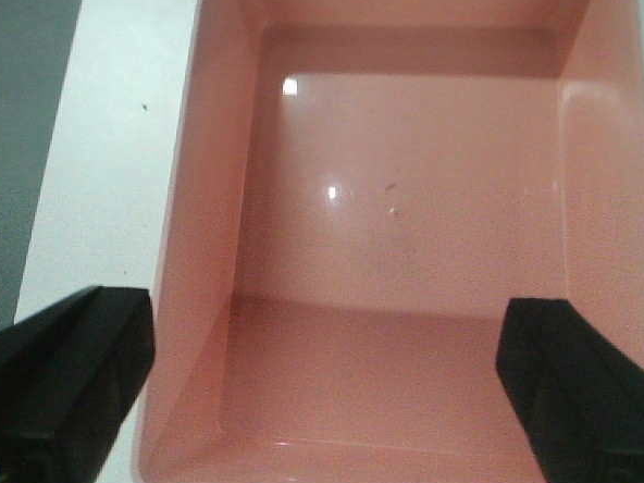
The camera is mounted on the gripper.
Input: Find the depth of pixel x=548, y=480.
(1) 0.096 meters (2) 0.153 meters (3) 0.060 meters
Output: (1)
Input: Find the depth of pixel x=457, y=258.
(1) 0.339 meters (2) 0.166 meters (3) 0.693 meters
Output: (1)
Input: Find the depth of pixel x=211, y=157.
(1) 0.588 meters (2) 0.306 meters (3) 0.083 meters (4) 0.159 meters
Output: (2)
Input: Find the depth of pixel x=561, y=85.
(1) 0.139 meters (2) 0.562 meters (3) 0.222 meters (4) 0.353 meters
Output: (4)
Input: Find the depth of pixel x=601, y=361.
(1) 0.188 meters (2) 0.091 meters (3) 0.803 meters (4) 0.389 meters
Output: (2)
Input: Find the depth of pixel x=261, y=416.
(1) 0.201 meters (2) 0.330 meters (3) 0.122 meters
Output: (2)
